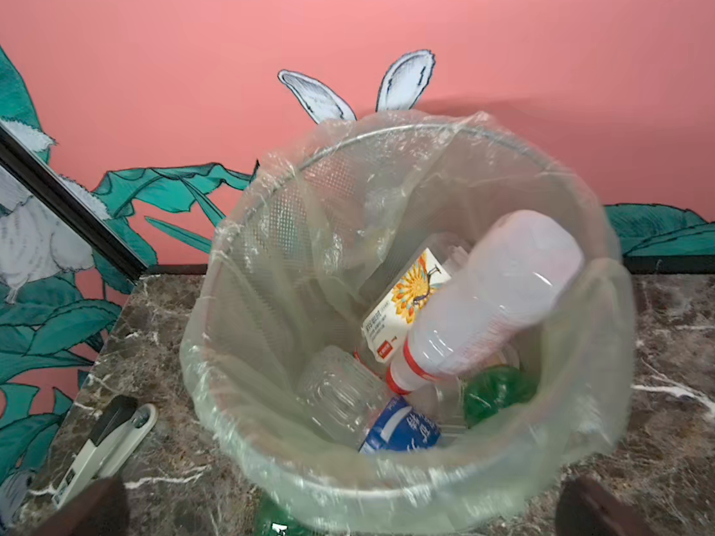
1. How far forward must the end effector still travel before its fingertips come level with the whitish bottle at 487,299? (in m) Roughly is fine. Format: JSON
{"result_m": 0.15}
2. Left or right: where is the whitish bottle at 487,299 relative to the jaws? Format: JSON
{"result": "right"}
